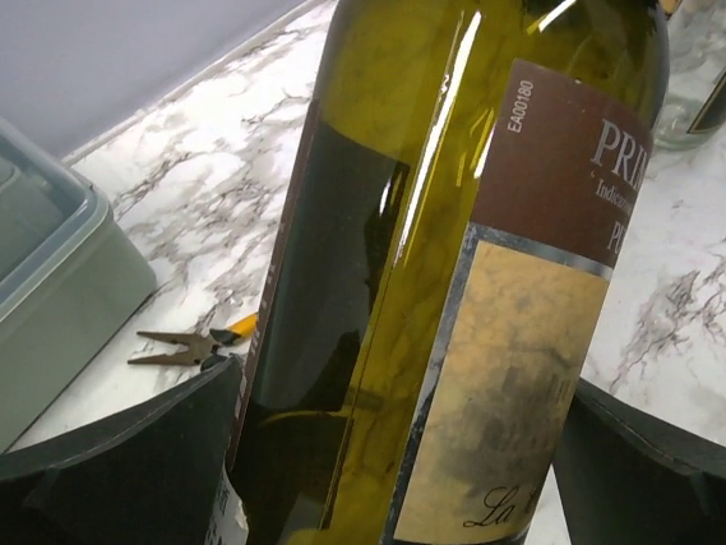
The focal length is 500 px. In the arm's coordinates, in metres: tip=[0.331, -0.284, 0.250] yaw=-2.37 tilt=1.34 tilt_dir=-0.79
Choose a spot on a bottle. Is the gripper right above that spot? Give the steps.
Bottle: pixel (477, 141)
Spot straight below the gripper: (389, 375)
Offset right in the image ≈ 0.020 m
Offset up in the image ≈ 0.011 m
Image right, in the arm's axes = (cos(yaw), sin(yaw)) = (cos(-2.37), sin(-2.37)) = (-0.717, -0.697)
Image up, in the arm's axes = (-sin(yaw), cos(yaw)) = (0.697, -0.717)
Move = offset right × image right + offset up × image up = 0.020 × (-0.717, -0.697) + 0.011 × (0.697, -0.717) = (-0.007, -0.022) m
New position = tip + move = (0.331, -0.284) + (-0.007, -0.022) = (0.324, -0.306) m
Distance to move = √((-0.007)² + (-0.022)²) = 0.023 m
Lined up (within 0.02 m)? 0.023 ≥ 0.02, so no
